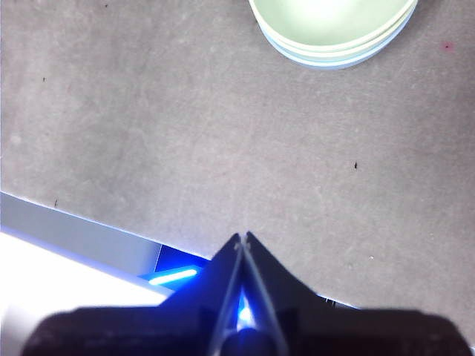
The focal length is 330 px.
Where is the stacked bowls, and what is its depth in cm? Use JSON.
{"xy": [333, 34], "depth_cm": 33.1}
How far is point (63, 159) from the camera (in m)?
0.410
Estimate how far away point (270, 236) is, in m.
0.338
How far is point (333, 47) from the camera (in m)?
0.262
